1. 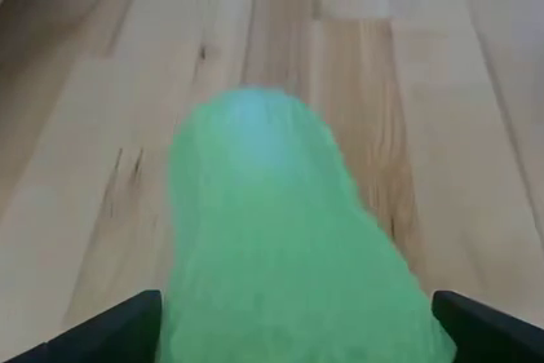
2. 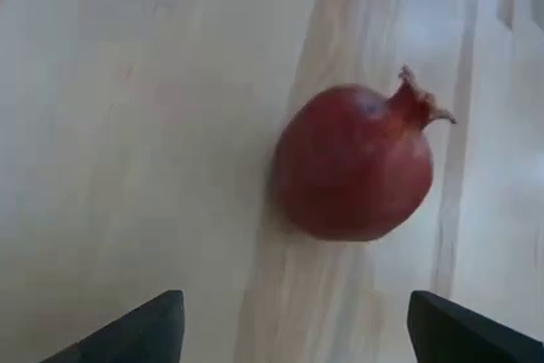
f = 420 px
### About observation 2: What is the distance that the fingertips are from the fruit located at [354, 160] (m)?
0.042

